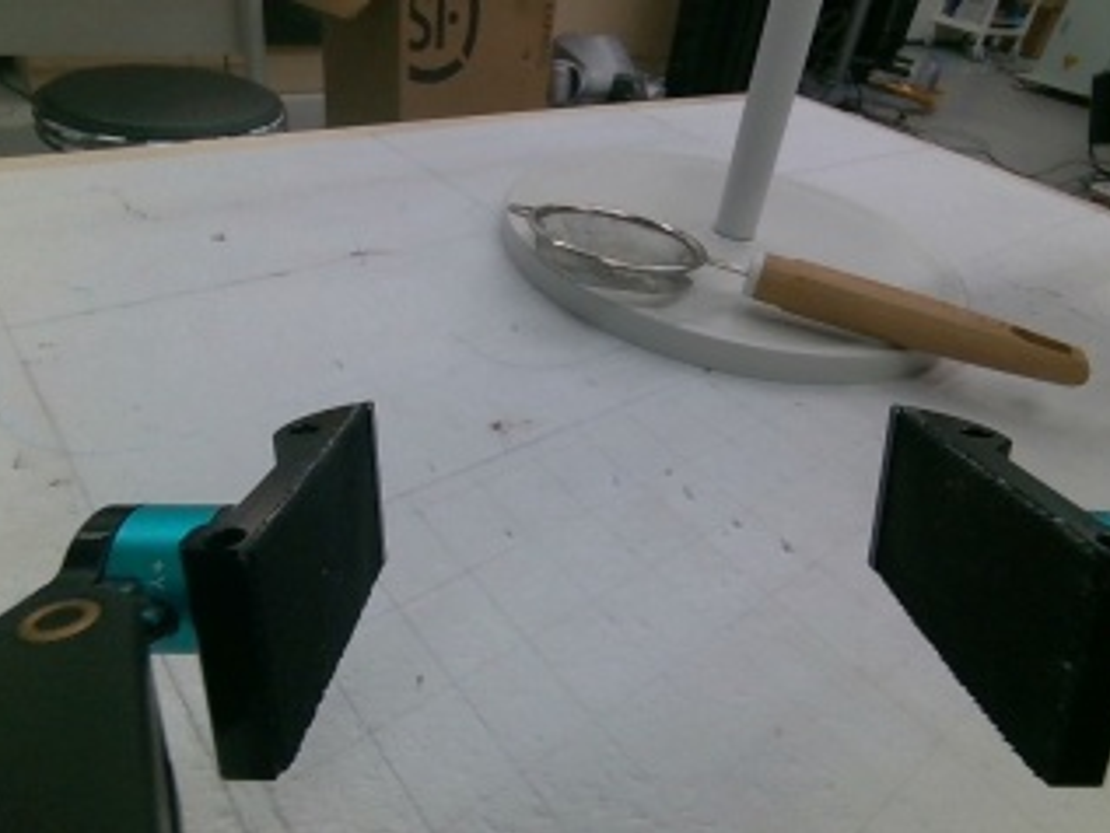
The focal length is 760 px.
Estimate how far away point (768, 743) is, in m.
0.16
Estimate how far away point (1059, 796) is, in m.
0.16
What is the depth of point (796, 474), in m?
0.23
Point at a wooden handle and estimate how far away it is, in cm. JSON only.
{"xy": [838, 299], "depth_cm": 27.4}
